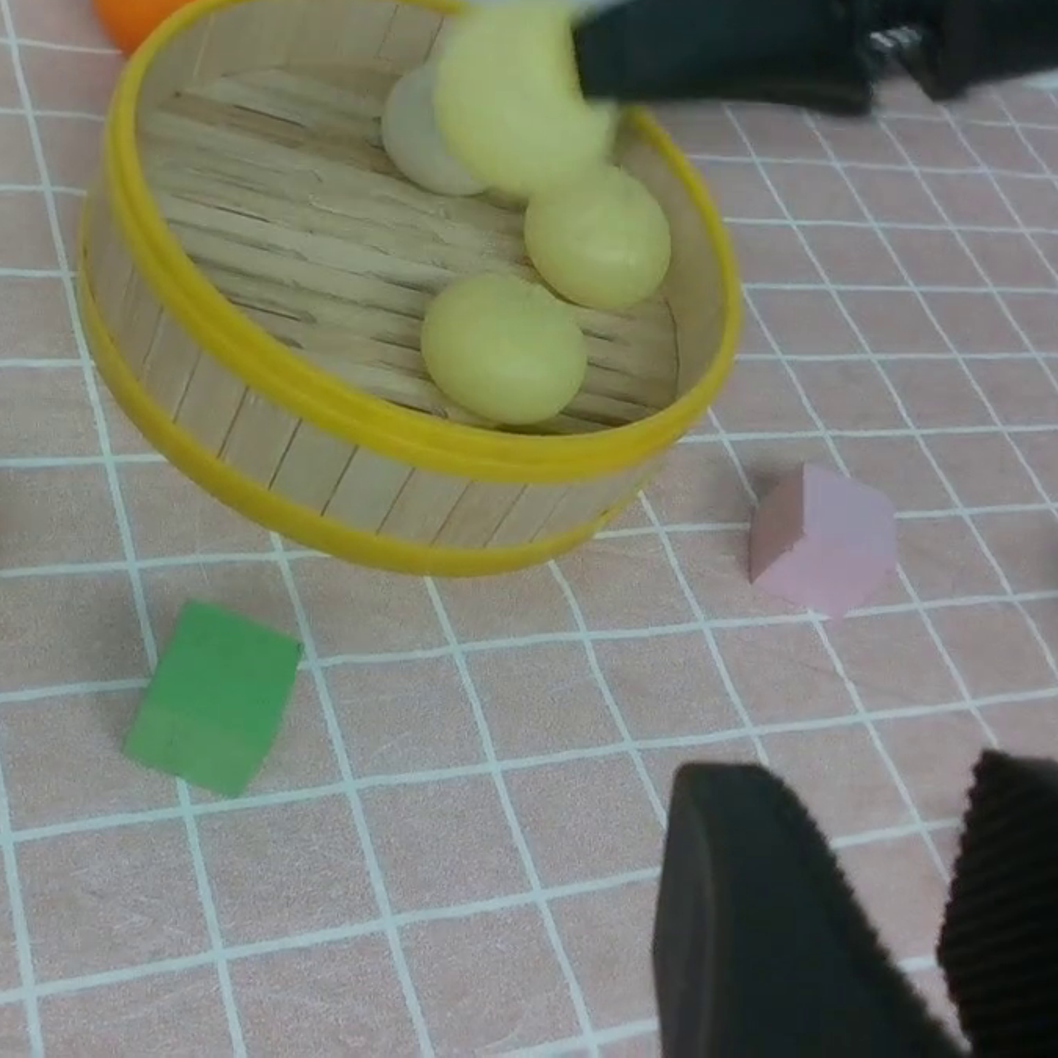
Depth comparison between the yellow bun at (525, 130) and the basket at (267, 260): which is farther?
[A] the yellow bun [B] the basket
=> B
Width of the yellow bun at (525, 130) please.
[A] 8 cm [B] 14 cm [C] 4 cm
=> C
distance the basket at (267, 260) and the yellow bun at (525, 130)
[A] 3 cm [B] 5 cm [C] 1 cm [D] 11 cm
=> D
